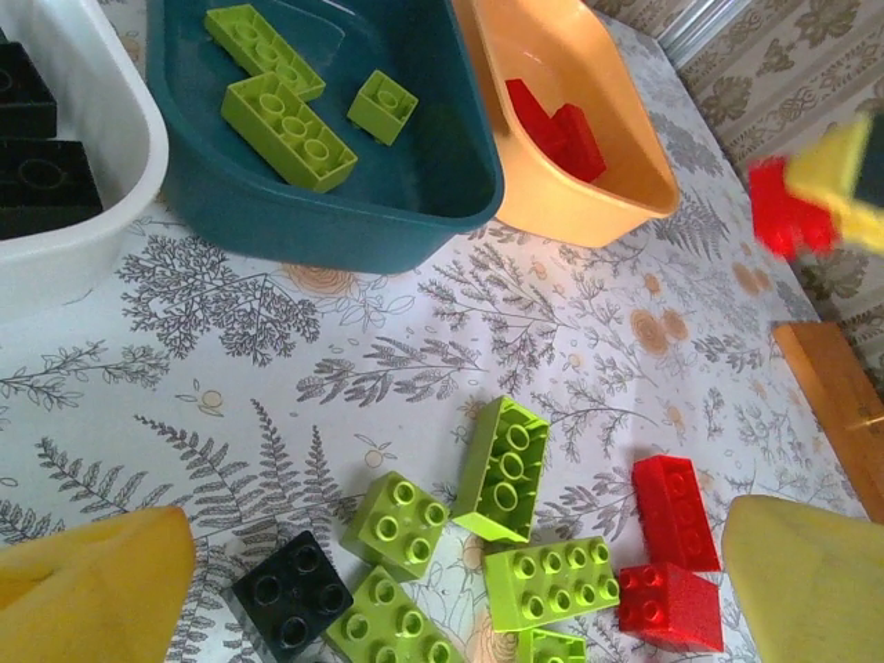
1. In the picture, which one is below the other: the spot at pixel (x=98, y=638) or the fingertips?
The spot at pixel (x=98, y=638)
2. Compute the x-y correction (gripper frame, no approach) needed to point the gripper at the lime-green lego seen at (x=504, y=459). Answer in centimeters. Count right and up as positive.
[2.6, -9.8]
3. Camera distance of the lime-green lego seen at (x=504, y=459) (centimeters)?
26.2
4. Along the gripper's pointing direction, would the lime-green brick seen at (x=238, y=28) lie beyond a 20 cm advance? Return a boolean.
True
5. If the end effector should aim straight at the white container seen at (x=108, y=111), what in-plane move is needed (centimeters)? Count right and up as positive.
[-12.8, 5.9]
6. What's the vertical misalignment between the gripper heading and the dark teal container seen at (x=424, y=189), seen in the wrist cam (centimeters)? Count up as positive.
0.8
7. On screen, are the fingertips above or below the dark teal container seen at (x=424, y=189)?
Below
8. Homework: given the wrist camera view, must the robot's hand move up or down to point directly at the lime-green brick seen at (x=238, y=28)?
up
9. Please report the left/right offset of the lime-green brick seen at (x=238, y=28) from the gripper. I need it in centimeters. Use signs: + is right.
-12.0
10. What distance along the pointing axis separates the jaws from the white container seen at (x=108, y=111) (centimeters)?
14.4
